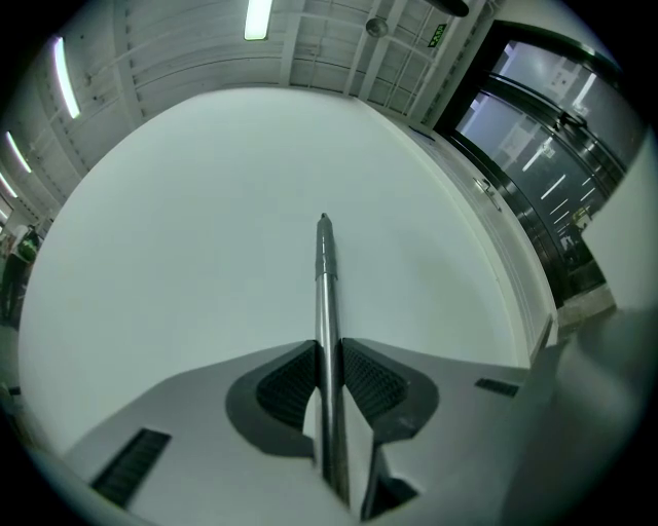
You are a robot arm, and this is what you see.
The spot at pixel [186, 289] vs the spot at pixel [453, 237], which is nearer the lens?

spot at pixel [186, 289]

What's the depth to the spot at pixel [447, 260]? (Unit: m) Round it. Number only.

0.23

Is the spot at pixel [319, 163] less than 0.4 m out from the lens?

yes

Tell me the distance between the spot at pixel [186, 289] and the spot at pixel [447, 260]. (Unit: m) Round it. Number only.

0.36

